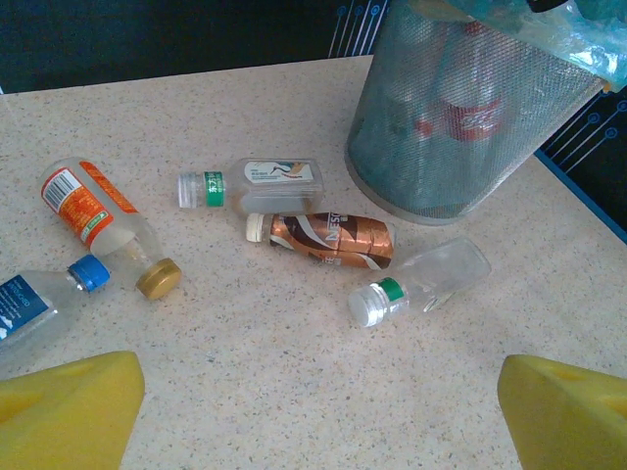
If the length of the yellow cap seen at column 162, row 276 is found by multiplying the length of the brown-labelled bottle seen at column 343, row 240 by some factor, would a factor smaller than 1 be wrong?
No.
If the camera were pointing due south, would the brown-labelled bottle seen at column 343, row 240 be east or west of the yellow cap seen at column 162, row 276?
West.
If this photo were printed mirror-reversed across a two-page spread, which page would the yellow cap seen at column 162, row 276 be on, right or left?
Right.
Claim one says the brown-labelled bottle seen at column 343, row 240 is the smaller object; claim two says the yellow cap seen at column 162, row 276 is the smaller object. Which is wrong, claim two or claim one?
Claim one.
